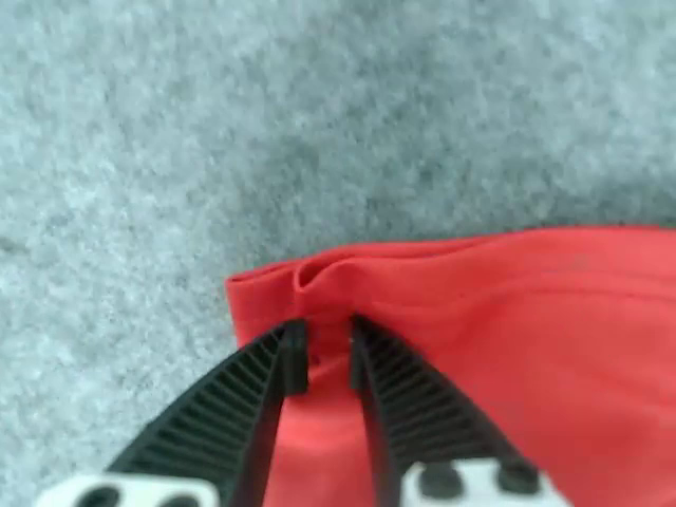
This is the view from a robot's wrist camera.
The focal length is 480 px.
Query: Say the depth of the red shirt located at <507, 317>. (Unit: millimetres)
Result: 117 millimetres.
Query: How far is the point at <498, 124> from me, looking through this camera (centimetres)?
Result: The depth is 11.3 centimetres.
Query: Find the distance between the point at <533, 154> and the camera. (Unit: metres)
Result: I'd estimate 0.113 metres.
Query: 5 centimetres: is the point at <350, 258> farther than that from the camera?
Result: Yep
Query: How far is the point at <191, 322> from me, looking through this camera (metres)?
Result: Approximately 0.126 metres.
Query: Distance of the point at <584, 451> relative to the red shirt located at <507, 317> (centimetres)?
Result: That's roughly 3.8 centimetres.
